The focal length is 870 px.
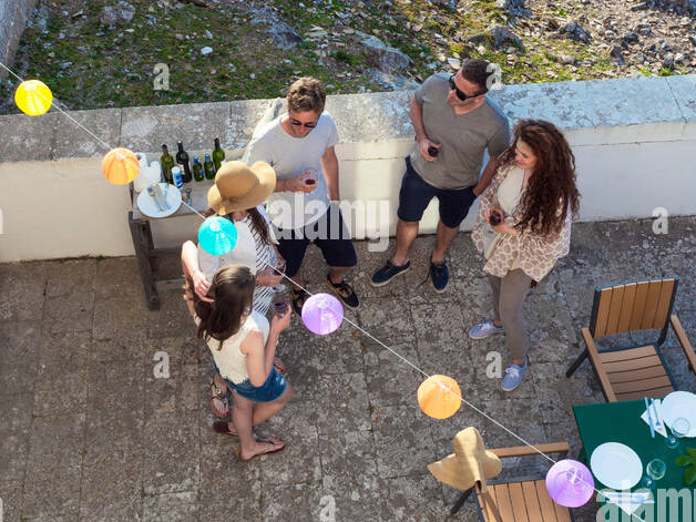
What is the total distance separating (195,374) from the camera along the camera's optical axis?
17.3 feet

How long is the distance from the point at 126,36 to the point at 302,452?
15.1ft

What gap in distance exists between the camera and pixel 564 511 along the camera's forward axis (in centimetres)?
440

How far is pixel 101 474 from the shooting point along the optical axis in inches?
191

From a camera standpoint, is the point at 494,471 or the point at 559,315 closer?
the point at 494,471

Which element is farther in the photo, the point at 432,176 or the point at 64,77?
the point at 64,77

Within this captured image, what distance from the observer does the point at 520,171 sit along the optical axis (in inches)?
183

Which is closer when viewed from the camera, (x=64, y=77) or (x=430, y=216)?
(x=430, y=216)

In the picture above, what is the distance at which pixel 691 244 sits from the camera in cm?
601

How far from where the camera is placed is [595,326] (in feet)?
16.7

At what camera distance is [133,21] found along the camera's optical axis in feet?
26.6

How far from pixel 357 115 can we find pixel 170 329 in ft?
5.82

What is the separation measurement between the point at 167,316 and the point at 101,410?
74 centimetres

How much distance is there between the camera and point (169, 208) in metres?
4.98

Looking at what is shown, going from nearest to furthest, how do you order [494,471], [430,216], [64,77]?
[494,471], [430,216], [64,77]

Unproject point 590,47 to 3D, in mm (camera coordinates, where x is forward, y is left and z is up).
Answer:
(10843, -2974, 2628)

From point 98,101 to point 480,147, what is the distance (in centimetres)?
349

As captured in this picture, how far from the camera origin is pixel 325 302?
422cm

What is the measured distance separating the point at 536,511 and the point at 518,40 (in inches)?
279

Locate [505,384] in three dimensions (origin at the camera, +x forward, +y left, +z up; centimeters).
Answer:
(525, -95, -74)

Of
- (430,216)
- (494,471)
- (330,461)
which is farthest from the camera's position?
(430,216)

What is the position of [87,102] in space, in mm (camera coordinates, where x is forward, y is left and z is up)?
(6940, 2087, 1264)

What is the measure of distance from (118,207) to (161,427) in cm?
139
